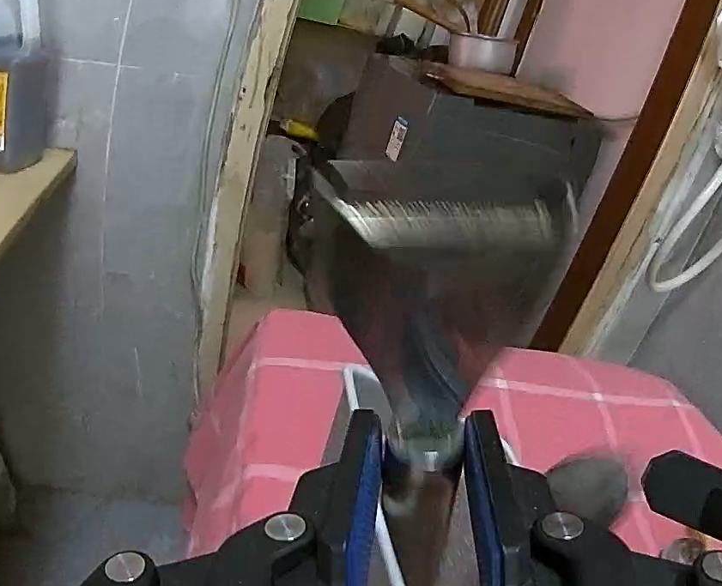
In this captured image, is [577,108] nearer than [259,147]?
No

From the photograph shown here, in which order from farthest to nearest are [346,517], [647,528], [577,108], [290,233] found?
[290,233] → [577,108] → [647,528] → [346,517]

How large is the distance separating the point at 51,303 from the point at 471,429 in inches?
31.46

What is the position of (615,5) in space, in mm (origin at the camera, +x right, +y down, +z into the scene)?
(692, -815, 1198)

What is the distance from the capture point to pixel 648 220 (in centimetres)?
85.7

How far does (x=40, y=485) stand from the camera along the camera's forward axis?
0.936 m

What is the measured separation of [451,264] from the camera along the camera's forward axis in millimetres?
92

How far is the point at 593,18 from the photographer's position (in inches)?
51.19

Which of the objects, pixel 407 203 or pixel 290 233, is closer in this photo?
pixel 407 203

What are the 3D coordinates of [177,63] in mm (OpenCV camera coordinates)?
(-236, -283, 590)

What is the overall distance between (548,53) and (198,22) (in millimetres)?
1338

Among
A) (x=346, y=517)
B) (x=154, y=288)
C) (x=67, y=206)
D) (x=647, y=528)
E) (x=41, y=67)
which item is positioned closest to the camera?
(x=346, y=517)

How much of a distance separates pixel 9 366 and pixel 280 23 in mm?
707

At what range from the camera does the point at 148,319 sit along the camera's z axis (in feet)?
2.571

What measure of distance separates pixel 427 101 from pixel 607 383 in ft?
2.555

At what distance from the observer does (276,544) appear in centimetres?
7.9

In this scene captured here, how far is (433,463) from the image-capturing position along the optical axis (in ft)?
0.353

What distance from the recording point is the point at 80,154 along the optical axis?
621 mm

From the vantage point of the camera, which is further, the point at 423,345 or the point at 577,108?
the point at 577,108

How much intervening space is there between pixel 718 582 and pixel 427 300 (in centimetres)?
6.9

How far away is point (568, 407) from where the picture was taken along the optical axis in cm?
42.6

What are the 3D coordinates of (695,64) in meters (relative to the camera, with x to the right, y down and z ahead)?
(0.585, -0.413, 0.740)

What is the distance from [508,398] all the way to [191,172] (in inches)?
19.72
